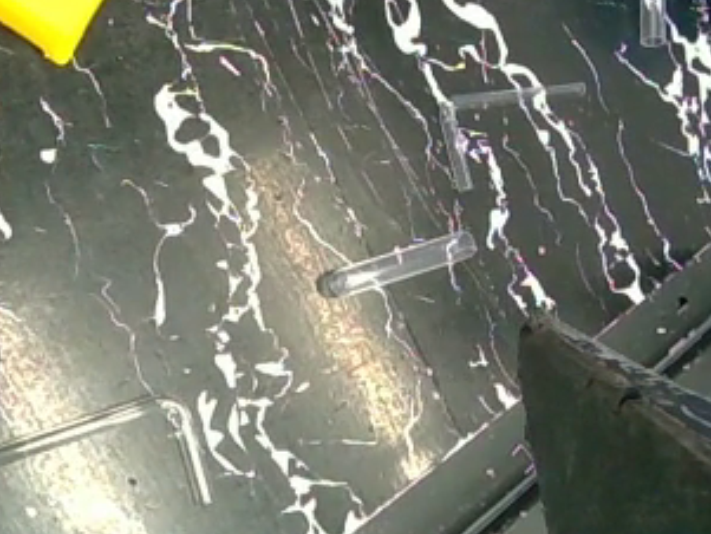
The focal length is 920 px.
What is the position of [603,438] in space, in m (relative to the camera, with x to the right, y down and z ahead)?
(0.030, 0.021, 0.116)

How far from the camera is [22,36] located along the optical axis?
34.6cm

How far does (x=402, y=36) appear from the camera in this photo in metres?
0.445

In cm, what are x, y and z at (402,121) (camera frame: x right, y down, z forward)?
(2.2, -6.9, 43.8)

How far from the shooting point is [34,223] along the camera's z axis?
0.341 m

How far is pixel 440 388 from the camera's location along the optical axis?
430 millimetres

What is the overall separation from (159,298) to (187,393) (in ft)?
0.129

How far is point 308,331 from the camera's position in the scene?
39.8 cm

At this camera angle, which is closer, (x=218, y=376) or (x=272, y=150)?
(x=218, y=376)

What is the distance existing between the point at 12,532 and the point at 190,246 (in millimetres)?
127

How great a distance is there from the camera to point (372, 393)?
1.346 ft

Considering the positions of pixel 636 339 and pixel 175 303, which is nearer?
pixel 175 303

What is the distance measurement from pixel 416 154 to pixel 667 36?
202 millimetres

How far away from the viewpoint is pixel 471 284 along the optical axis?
44.7 centimetres

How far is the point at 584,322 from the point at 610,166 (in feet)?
0.289

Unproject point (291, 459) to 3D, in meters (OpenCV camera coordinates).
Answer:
(-0.027, 0.079, 0.386)

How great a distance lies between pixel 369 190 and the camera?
42.3cm

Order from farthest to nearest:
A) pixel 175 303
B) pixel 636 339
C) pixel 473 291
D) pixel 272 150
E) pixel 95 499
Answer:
pixel 636 339 → pixel 473 291 → pixel 272 150 → pixel 175 303 → pixel 95 499

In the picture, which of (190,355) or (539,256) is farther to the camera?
(539,256)

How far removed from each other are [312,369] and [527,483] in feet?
0.439

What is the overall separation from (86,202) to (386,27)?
6.84 inches

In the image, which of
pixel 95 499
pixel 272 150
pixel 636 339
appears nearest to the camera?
pixel 95 499

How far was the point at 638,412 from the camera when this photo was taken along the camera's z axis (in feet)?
0.349
